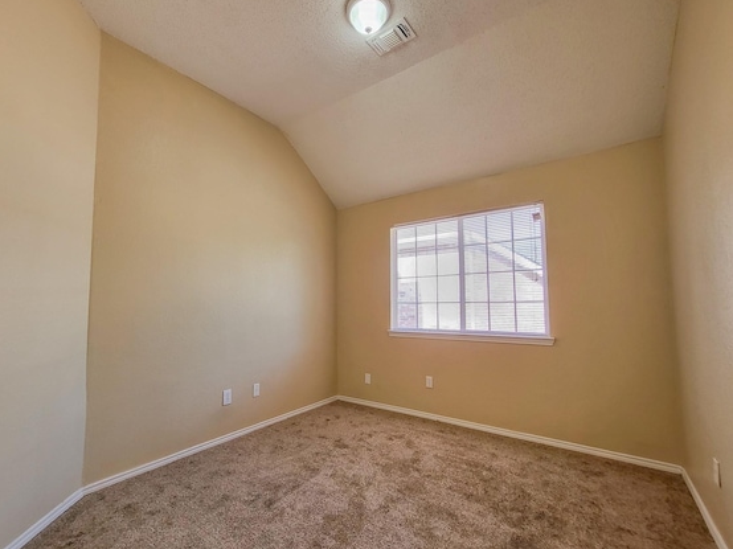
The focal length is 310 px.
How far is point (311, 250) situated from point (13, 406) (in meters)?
2.62

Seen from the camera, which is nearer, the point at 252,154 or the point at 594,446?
the point at 594,446

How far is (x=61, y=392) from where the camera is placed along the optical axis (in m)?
1.56

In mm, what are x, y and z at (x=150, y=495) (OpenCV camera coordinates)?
(-1295, 1321, 1724)

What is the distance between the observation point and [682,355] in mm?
2162

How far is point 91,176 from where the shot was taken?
185 centimetres

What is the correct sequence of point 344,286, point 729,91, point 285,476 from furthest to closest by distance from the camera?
point 344,286 → point 285,476 → point 729,91

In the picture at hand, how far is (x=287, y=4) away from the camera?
1.88 meters

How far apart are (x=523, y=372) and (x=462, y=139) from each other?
2.09m

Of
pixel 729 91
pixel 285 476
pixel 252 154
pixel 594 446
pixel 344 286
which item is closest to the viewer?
pixel 729 91

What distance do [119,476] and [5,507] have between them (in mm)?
659

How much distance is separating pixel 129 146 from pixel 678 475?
4.31 m

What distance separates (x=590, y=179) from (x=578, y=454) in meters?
2.16

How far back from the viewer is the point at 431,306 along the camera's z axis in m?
3.38

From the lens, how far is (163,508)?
5.30 feet

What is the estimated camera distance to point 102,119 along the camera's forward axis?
195 centimetres

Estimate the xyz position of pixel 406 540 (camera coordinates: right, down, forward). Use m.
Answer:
(0.19, 1.29, 1.47)

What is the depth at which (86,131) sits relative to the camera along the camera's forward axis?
1823 mm

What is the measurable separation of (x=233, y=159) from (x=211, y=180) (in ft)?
1.05

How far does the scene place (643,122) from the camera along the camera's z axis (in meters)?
2.46

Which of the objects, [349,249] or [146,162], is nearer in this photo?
[146,162]

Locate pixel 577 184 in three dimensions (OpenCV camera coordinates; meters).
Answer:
(1.71, -0.72, 2.74)

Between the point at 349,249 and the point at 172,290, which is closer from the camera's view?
the point at 172,290
